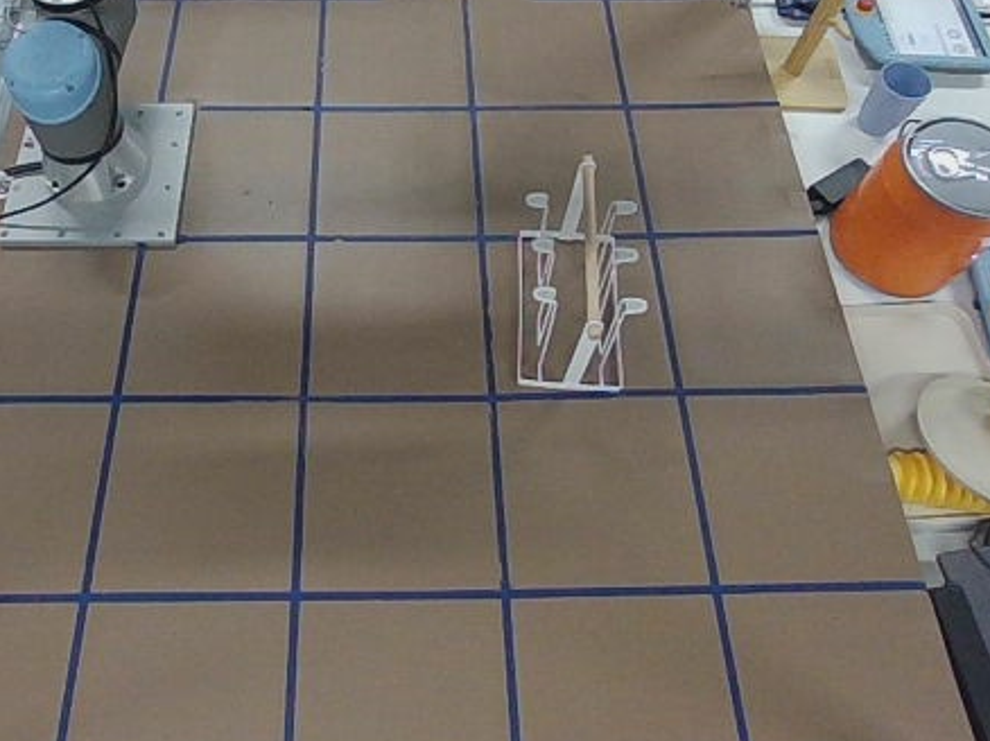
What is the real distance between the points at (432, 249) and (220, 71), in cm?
47.4
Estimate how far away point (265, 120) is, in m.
1.287
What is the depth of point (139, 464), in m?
1.023
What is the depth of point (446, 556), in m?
0.963
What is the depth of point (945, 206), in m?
1.056
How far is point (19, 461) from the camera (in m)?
1.024
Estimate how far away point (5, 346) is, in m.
1.097
